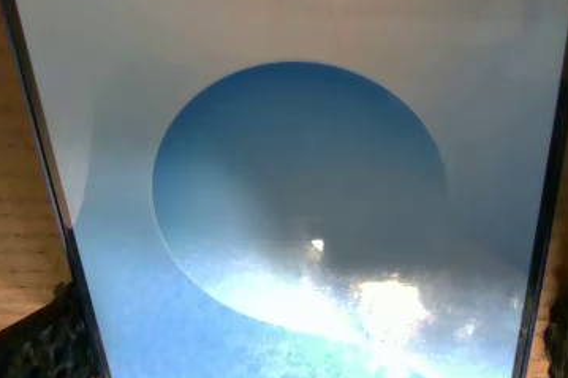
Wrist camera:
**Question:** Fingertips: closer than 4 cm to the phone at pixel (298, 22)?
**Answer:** no

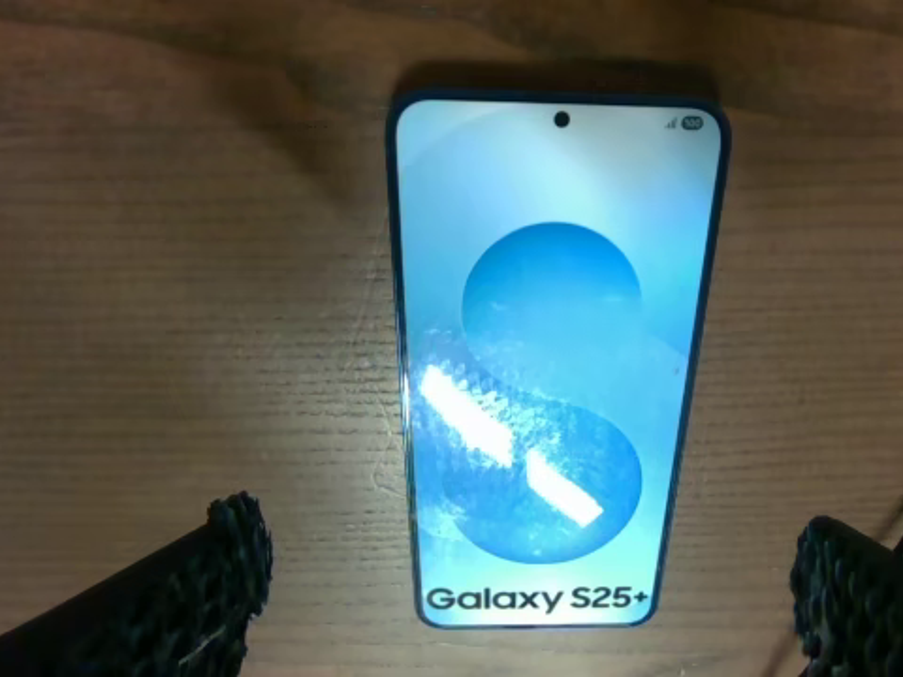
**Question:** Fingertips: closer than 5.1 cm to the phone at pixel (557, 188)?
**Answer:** no

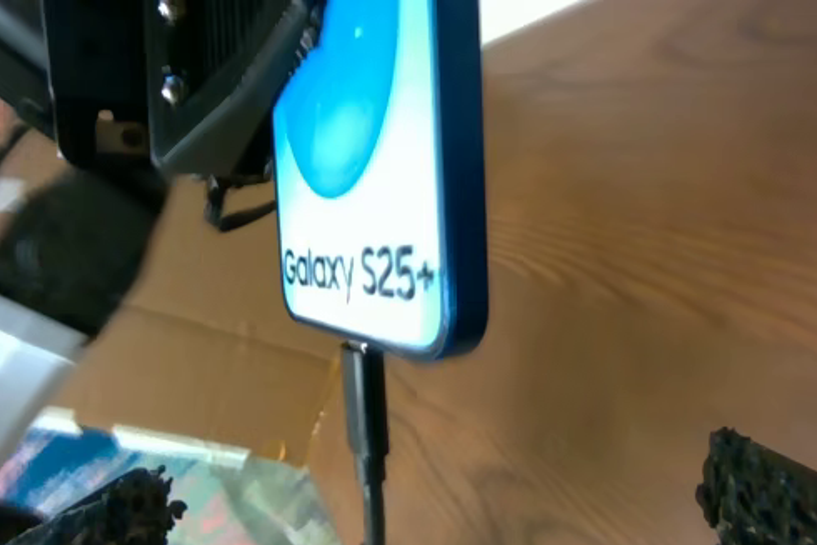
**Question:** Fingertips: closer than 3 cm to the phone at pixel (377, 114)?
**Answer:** no

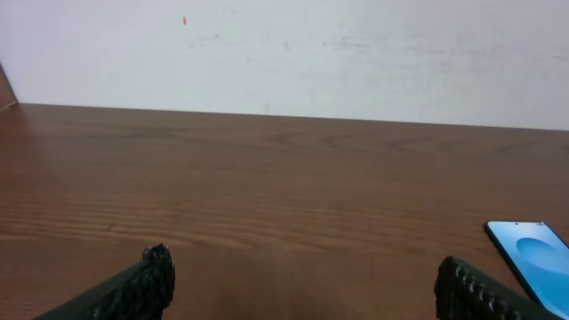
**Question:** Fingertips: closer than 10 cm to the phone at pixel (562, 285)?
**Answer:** no

